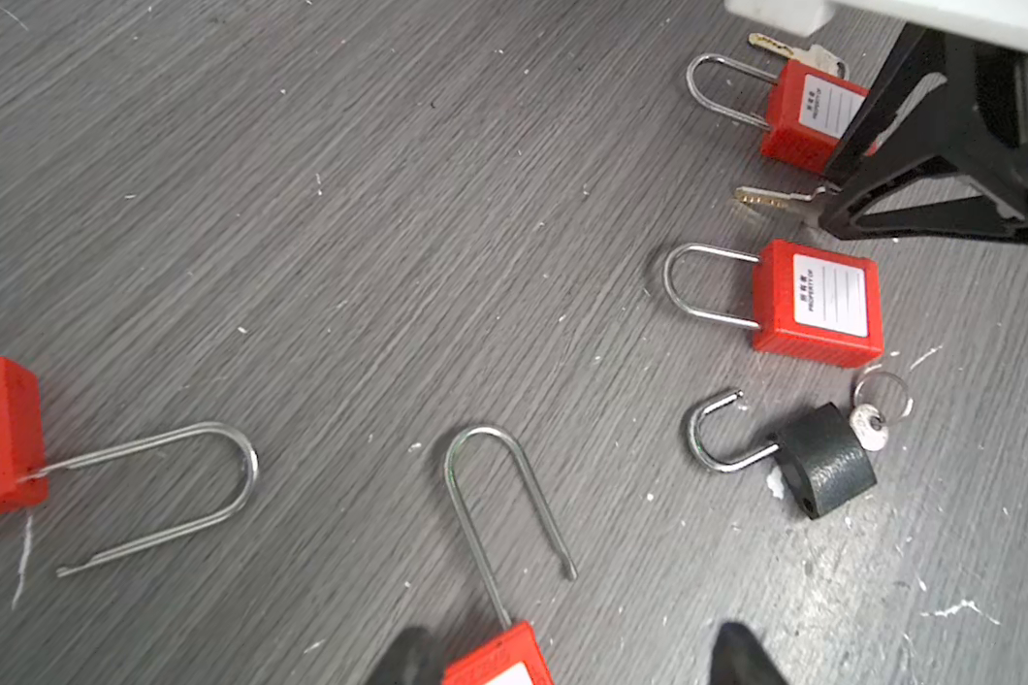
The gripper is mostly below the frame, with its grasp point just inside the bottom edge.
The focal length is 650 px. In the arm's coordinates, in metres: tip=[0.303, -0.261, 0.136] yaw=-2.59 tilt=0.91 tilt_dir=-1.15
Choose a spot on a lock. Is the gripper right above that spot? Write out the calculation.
Lock: at (813, 289)
Spot straight below the gripper: (503, 645)
Offset right in the picture ≈ 0.116 m
Offset up in the picture ≈ 0.114 m
Picture right, in the arm's axes = (cos(yaw), sin(yaw)) = (cos(-2.59), sin(-2.59)) = (-0.852, -0.524)
Picture up, in the arm's axes = (-sin(yaw), cos(yaw)) = (0.524, -0.852)
Move = offset right · picture right + offset up · picture up = 0.116 · (-0.852, -0.524) + 0.114 · (0.524, -0.852) = (-0.039, -0.158) m
Goal = tip + move = (0.303, -0.261) + (-0.039, -0.158) = (0.264, -0.419) m
Distance to move = √((-0.039)² + (-0.158)²) = 0.163 m
Lined up (within 0.02 m)? 0.163 ≥ 0.02, so no
